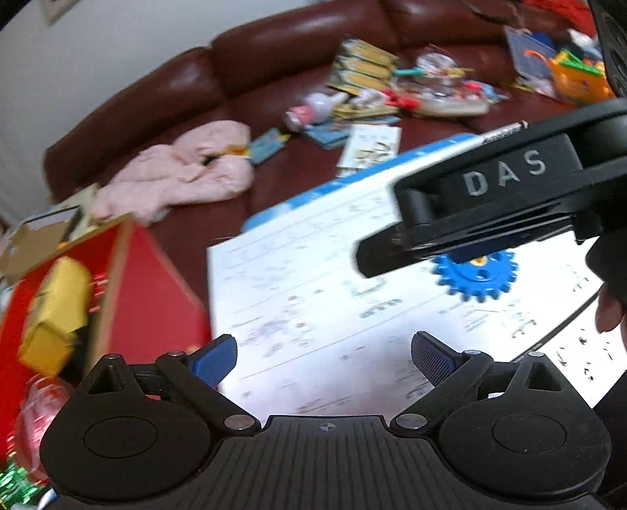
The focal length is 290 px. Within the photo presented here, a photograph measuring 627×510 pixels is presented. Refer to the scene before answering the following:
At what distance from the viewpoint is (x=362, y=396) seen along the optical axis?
0.31 meters

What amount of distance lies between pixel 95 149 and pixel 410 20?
1341 millimetres

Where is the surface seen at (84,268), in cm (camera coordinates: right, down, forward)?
(-28.7, 0.8, 26.3)

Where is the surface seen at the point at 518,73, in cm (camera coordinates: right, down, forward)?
(84.1, -81.5, 84.8)

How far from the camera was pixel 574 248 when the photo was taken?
341 millimetres

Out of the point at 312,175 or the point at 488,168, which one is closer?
the point at 488,168

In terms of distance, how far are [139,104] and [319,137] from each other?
2.319 ft

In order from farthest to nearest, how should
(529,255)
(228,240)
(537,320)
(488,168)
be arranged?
(228,240), (529,255), (537,320), (488,168)

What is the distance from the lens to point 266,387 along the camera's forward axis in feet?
1.12

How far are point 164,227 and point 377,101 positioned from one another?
29.04 inches

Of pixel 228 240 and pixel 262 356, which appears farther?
pixel 228 240

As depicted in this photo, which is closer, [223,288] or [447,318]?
[447,318]

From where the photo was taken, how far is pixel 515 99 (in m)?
0.79

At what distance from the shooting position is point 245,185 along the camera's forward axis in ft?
2.48

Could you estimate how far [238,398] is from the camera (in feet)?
1.10

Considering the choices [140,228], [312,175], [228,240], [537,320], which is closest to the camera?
[140,228]

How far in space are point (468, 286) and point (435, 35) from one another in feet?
3.62

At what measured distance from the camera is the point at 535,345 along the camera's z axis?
281 mm

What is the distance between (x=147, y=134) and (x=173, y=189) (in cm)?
37.4

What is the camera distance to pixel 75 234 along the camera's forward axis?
2.035 feet

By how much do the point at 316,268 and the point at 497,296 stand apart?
27.2 cm

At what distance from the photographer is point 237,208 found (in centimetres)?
69.9

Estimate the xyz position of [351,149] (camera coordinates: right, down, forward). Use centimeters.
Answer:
(6.9, -28.0, 68.8)
